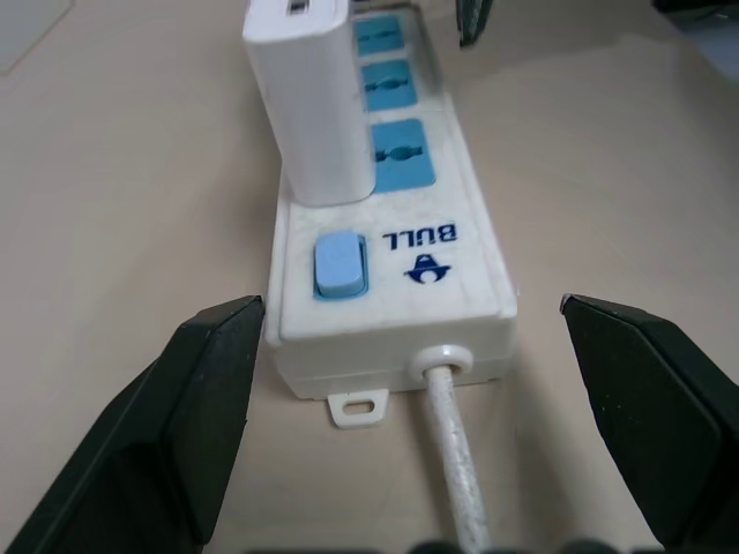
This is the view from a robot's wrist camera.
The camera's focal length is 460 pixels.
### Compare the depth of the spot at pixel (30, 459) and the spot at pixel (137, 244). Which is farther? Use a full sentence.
Depth comparison of the spot at pixel (30, 459) and the spot at pixel (137, 244): the farther is the spot at pixel (137, 244).

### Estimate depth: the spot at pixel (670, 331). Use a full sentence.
Seen from the camera, the spot at pixel (670, 331) lies at a depth of 7.4 centimetres.

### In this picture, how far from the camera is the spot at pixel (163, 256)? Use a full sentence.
Seen from the camera, the spot at pixel (163, 256) lies at a depth of 15.2 centimetres.

